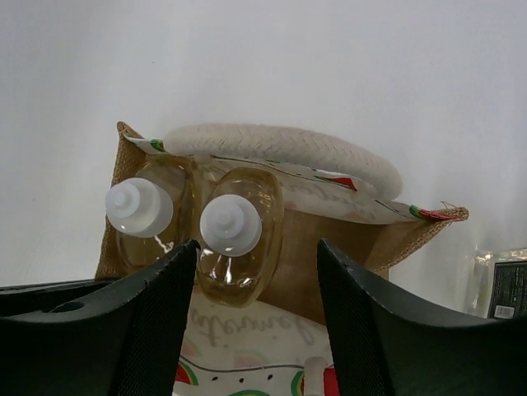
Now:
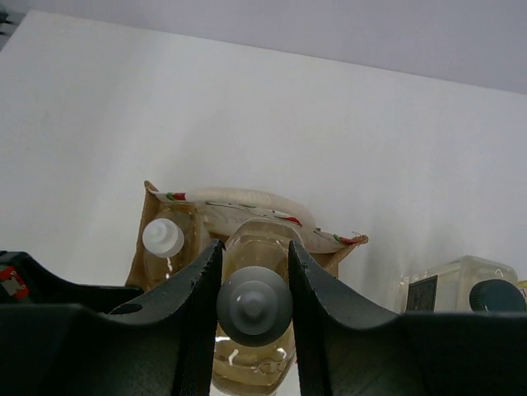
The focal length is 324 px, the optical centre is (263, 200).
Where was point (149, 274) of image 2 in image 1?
[127, 259]
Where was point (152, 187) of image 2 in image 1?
[130, 132]
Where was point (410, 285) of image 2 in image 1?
[497, 264]
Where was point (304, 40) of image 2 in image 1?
out of view
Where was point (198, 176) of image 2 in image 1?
[203, 120]
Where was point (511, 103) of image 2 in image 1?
out of view
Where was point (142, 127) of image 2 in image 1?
[131, 60]
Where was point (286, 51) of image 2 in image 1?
out of view
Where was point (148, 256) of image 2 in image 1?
[122, 235]
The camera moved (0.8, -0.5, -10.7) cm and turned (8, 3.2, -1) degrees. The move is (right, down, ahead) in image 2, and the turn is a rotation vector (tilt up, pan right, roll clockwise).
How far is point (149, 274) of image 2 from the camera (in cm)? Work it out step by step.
Match in image 1: (127, 259)
Lens distortion: small
Without the rotation = (127, 259) rotated by (-8, -3.2, 1) degrees = (98, 307)
Disparity in x = 98 - 149 = -51 px
Pixels from centre = 98 - 263 = -165 px
Depth = (focal length * move right - pixels from centre * move ahead) / disparity = (324 * 0.8 - (-165) * (-10.7)) / (-51) = (259.2 - 1765.5) / (-51) = -1506.3 / (-51) = 29.5 cm
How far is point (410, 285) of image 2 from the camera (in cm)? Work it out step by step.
Match in image 1: (497, 264)
Lens distortion: small
Without the rotation = (497, 264) rotated by (-8, -3.2, 1) degrees = (477, 313)
Disparity in x = 477 - 410 = 67 px
Pixels from centre = 477 - 263 = 214 px
Depth = (focal length * move right - pixels from centre * move ahead) / disparity = (324 * 0.8 - 214 * (-10.7)) / 67 = (259.2 - (-2289.8)) / 67 = 2549 / 67 = 38.0 cm
